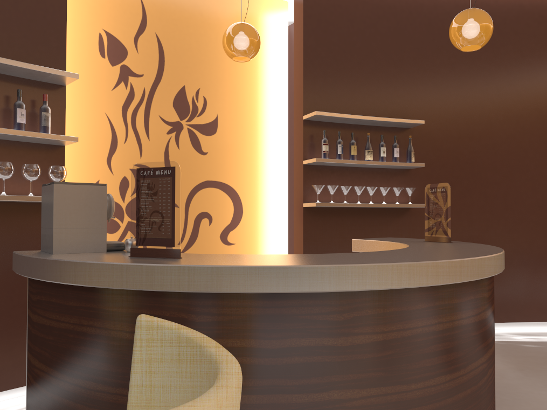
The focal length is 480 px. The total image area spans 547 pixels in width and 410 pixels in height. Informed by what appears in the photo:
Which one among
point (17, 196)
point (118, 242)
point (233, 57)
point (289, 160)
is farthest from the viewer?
point (289, 160)

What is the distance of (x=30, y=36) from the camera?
11.1 ft

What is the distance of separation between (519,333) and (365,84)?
3.20m

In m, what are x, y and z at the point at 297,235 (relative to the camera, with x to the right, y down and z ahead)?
(0.24, 0.31, 4.82)

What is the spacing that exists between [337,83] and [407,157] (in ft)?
3.49

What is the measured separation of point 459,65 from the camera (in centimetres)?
534

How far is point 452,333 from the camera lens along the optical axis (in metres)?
2.06

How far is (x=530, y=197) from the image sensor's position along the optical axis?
5397 mm

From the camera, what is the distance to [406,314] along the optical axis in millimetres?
1916

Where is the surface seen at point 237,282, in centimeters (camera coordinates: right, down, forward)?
(-13, 28, 173)

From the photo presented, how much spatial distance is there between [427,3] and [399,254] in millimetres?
4022

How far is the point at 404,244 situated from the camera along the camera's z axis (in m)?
3.13

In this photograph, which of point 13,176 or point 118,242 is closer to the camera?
point 118,242

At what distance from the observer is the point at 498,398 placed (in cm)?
337

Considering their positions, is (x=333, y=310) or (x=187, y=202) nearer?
(x=333, y=310)

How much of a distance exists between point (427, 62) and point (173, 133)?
2863 millimetres

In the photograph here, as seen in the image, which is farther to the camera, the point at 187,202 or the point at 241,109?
the point at 241,109

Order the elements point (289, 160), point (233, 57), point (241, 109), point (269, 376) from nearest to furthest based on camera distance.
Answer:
point (269, 376), point (233, 57), point (241, 109), point (289, 160)

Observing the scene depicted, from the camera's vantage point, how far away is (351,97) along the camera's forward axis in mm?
4971

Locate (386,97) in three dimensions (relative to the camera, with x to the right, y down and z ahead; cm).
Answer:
(121, -115, 511)

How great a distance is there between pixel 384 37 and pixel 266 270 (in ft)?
13.6

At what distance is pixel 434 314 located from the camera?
6.53 feet

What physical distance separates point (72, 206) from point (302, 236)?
277 cm
